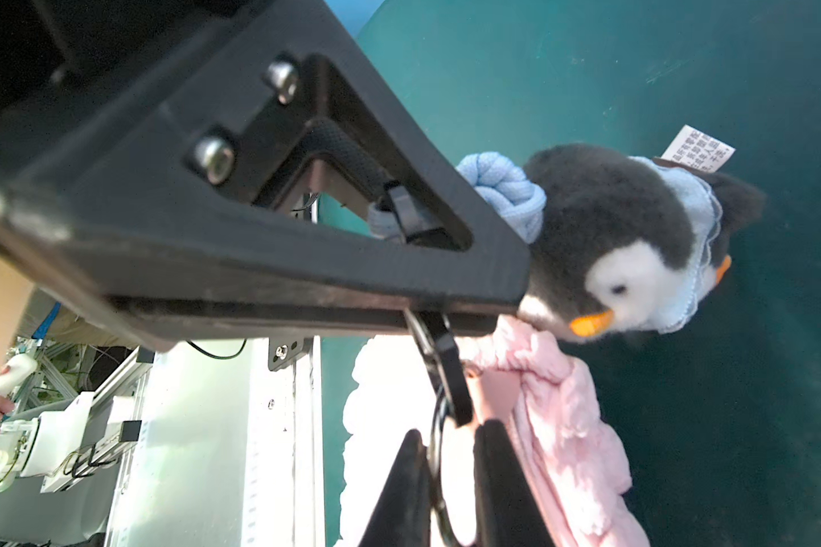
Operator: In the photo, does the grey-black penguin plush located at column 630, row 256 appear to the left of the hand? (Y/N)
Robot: N.
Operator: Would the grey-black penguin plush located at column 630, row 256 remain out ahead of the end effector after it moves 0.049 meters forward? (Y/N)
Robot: N.
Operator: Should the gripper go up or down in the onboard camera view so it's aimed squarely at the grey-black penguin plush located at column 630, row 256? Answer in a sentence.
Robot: As shown by the wrist cam, the gripper reaches the grey-black penguin plush located at column 630, row 256 in aim by moving up.
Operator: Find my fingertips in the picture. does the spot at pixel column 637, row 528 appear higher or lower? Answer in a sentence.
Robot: In the picture, the spot at pixel column 637, row 528 appears lower than the fingertips.
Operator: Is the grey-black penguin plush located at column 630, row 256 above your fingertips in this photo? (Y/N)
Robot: Y.
